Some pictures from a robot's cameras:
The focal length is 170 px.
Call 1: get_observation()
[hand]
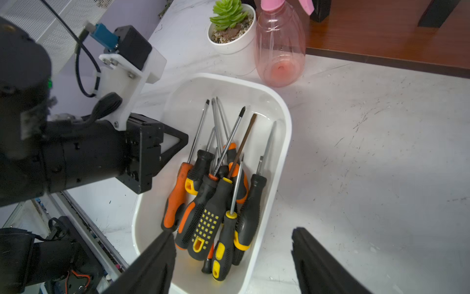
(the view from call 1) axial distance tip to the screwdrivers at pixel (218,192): 9.7 centimeters
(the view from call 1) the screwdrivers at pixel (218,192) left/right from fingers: 1.8 centimeters left
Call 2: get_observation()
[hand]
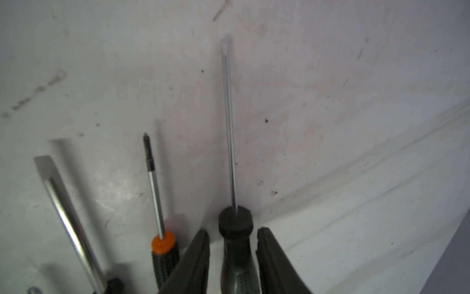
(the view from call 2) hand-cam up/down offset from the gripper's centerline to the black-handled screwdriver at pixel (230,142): 5.3 centimeters up
